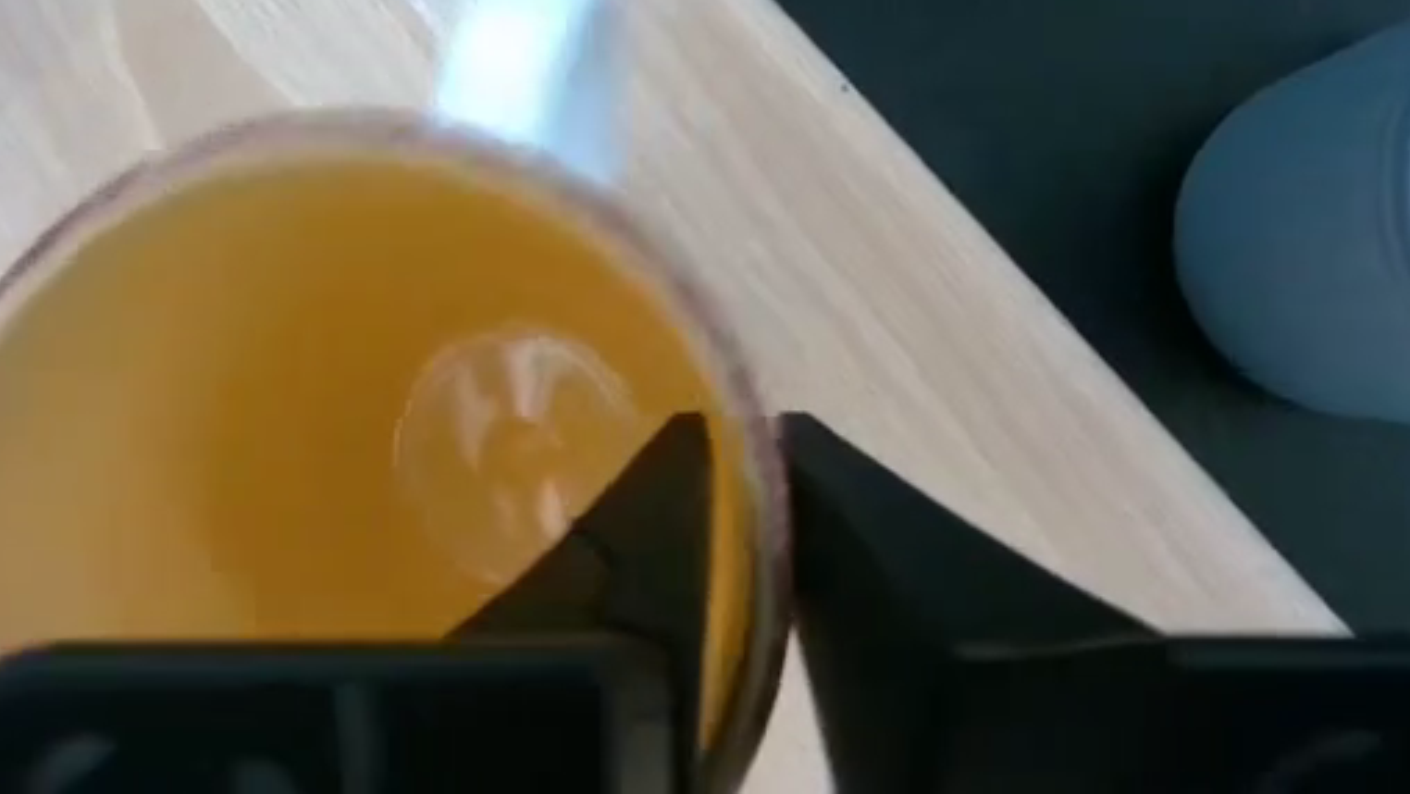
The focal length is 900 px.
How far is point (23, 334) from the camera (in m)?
0.093
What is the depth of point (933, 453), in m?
0.188
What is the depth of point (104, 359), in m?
0.102
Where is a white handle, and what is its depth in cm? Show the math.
Location: (520, 51)
Edge pixels: (437, 73), (609, 73)
Apparent size = 609 - 437 = 172 px
Real size: about 3.7 cm
Distance = focal length * real size / apparent size = 900 * 3.7 / 172 = 19.4 cm
